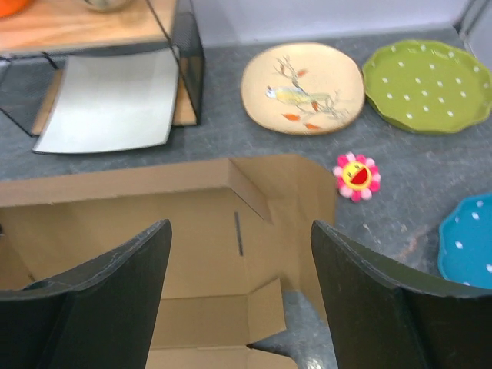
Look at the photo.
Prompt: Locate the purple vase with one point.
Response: I can't spot any purple vase.

Prompt: Can you see a flower toy?
Response: Yes

